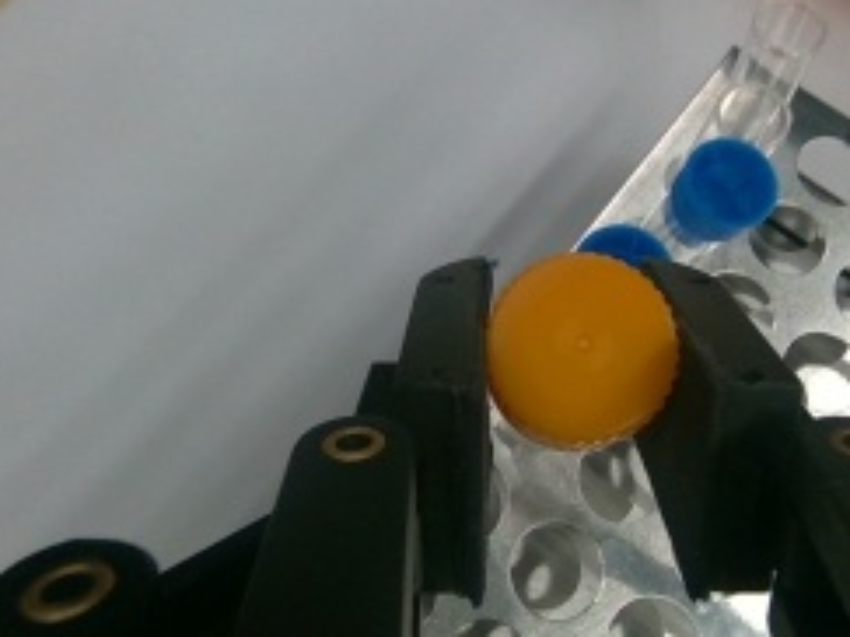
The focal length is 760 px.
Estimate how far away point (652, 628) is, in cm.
15.0
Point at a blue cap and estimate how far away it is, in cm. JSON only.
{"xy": [722, 194], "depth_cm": 10.9}
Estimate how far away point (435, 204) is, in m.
0.259
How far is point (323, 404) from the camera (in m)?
0.235
